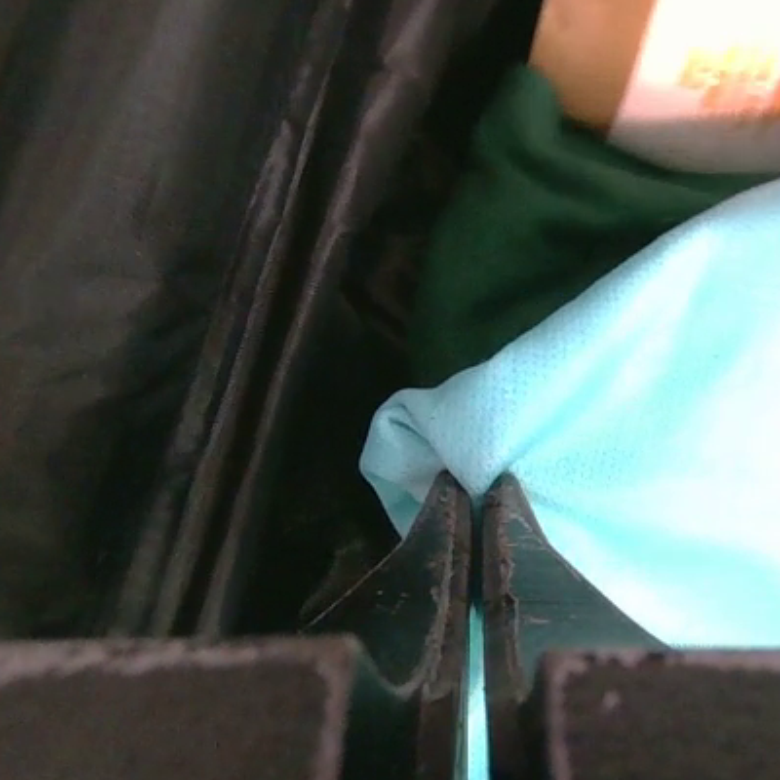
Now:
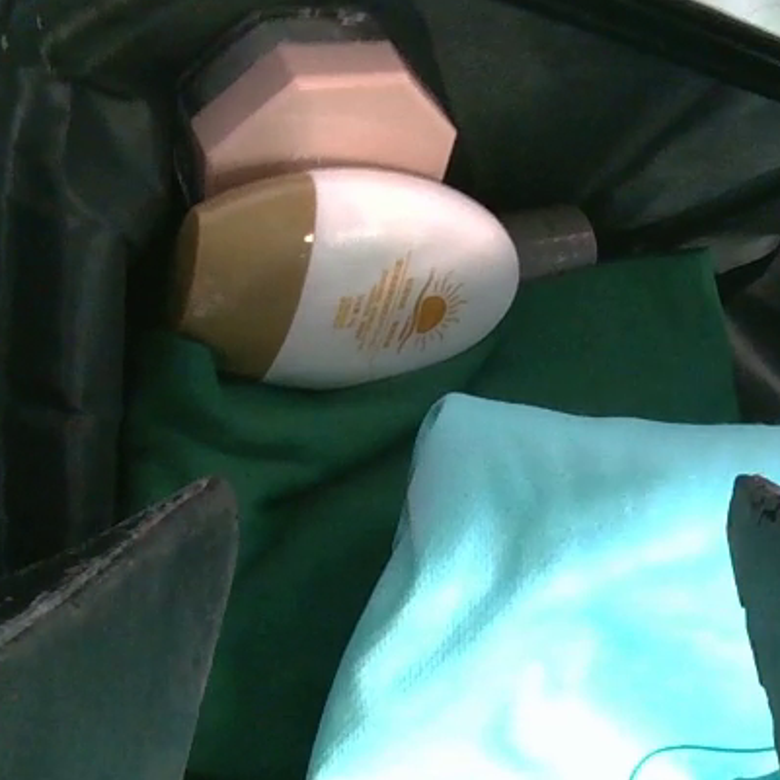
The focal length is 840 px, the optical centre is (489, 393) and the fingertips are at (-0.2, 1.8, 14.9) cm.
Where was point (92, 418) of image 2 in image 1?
[399, 77]
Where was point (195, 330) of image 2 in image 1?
[545, 65]
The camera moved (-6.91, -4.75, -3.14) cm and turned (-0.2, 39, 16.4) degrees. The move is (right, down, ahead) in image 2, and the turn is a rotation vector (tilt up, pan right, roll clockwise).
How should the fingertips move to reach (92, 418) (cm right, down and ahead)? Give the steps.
Match in image 1: (399, 77)
Lens distortion: small
With the camera's turn undone = (399, 77) rotated by (0.2, -39, -16.4) degrees = (-502, 90)
Disparity in x = -502 - 92 = -594 px
Pixels from centre = -502 - 489 = -991 px
Depth = (focal length * move right - pixels from centre * move ahead) / disparity = (840 * (-6.91) - (-991) * (-3.14)) / (-594) = (-5804.4 - 3111.74) / (-594) = -8916.14 / (-594) = 15.0 cm
Right of the camera = (x - centre x) * depth / focal length = (92 - 489) * 15.0 / 840 = -7.1 cm
Down from the camera = (y - centre y) * depth / focal length = (418 - 393) * 15.0 / 840 = 0.4 cm
Offset = (right, down, depth) - fingertips = (-7.1, 0.4, 15.0) - (-0.2, 1.8, 14.9) = (-6.9, -1.4, 0.1) cm
Would the fingertips close on that exact spot? no
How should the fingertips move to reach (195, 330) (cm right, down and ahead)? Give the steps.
Match in image 1: (545, 65)
Lens distortion: small
With the camera's turn undone = (545, 65) rotated by (0.2, -39, -16.4) degrees = (-234, 68)
Disparity in x = -234 - 195 = -429 px
Pixels from centre = -234 - 489 = -723 px
Depth = (focal length * move right - pixels from centre * move ahead) / disparity = (840 * (-6.91) - (-723) * (-3.14)) / (-429) = (-5804.4 - 2270.22) / (-429) = -8074.62 / (-429) = 18.8 cm
Right of the camera = (x - centre x) * depth / focal length = (195 - 489) * 18.8 / 840 = -6.6 cm
Down from the camera = (y - centre y) * depth / focal length = (330 - 393) * 18.8 / 840 = -1.4 cm
Offset = (right, down, depth) - fingertips = (-6.6, -1.4, 18.8) - (-0.2, 1.8, 14.9) = (-6.4, -3.2, 3.9) cm
Would the fingertips close on that exact spot? no
